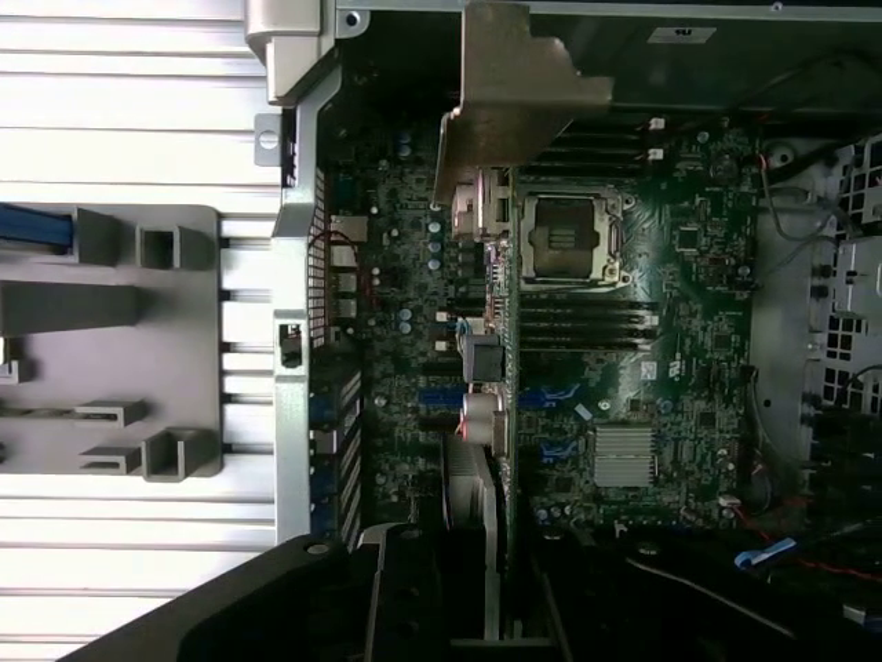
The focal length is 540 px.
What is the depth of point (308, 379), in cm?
24.8
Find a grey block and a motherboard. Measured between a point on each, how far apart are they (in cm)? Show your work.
Grey block: at (179, 454), depth ≈ 37.7 cm
Motherboard: at (626, 382), depth ≈ 39.8 cm
Difference in the image plane ≈ 32.3 cm
Depth difference = 39.8 - 37.7 = 2.1 cm
Distance = √(difference in the image plane² + depth difference²) = √(32.3² + 2.1²) = 32.4 cm
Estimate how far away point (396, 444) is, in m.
0.402
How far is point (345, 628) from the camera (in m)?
0.097
